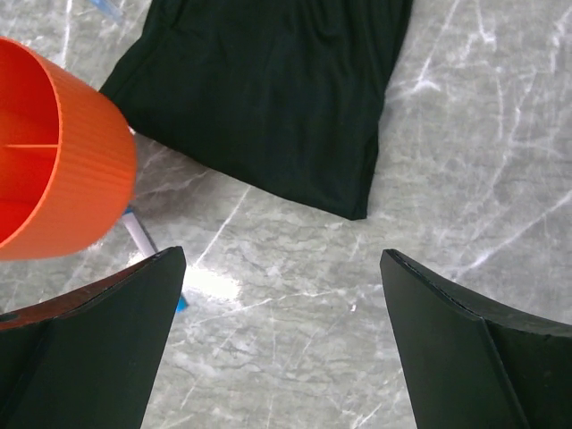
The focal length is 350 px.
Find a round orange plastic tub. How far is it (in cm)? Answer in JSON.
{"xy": [68, 163], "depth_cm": 21.8}
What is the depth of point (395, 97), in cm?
33.8
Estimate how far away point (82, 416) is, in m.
0.082
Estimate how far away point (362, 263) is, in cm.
34.7
